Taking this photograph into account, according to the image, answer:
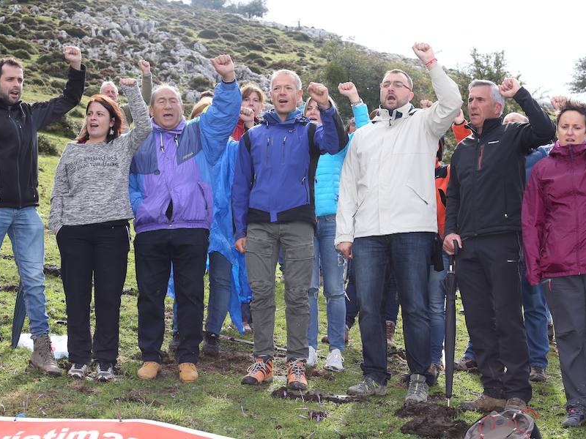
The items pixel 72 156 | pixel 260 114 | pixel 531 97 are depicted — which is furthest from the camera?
pixel 260 114

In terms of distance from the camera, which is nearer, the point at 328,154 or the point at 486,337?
the point at 486,337

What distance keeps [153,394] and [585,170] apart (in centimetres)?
385

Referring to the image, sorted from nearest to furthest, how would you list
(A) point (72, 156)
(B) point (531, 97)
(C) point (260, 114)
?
(B) point (531, 97)
(A) point (72, 156)
(C) point (260, 114)

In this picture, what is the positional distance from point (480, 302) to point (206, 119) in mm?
2929

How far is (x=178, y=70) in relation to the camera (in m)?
60.8

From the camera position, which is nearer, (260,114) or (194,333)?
(194,333)

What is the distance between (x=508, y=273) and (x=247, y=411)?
2335 mm

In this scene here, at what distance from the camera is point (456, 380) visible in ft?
21.2

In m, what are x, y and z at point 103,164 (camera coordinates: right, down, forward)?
(-1.73, -0.50, 6.07)

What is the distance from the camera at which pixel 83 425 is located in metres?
4.37

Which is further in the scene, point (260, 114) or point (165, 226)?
point (260, 114)

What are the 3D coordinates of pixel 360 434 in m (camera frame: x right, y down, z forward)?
(0.48, 1.51, 4.66)

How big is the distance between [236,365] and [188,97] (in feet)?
140

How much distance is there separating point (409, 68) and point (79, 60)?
2182 inches

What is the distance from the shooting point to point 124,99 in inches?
1370

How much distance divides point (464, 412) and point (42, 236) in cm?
405

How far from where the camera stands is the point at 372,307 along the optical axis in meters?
5.65

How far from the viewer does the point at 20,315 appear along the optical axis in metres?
6.43

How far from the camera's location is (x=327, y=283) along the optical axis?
6.76 m

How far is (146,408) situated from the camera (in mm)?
4868

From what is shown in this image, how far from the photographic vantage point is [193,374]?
5.87 metres

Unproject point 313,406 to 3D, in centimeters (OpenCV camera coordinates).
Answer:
(16, 149, 528)
